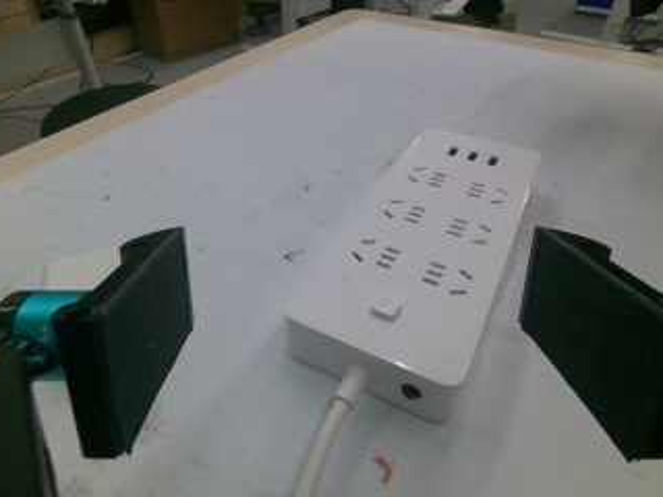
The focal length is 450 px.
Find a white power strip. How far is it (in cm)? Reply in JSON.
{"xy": [388, 311], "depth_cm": 20.8}
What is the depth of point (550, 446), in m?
0.191
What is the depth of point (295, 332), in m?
0.211
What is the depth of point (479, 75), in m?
0.506
